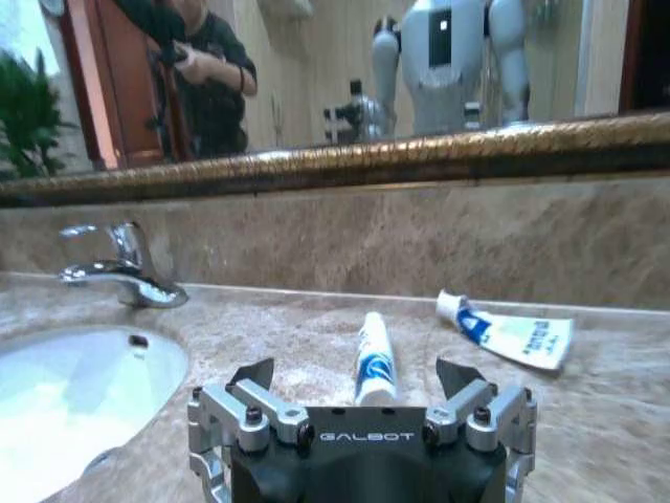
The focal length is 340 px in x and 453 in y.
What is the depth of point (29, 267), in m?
0.839
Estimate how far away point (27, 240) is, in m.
0.815
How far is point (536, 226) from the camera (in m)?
0.439
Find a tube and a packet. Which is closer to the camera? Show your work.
Tube: pixel (373, 355), depth ≈ 33.0 cm
Packet: pixel (514, 333), depth ≈ 38.4 cm
Compare the depths: 33.0 < 38.4
Closer: tube
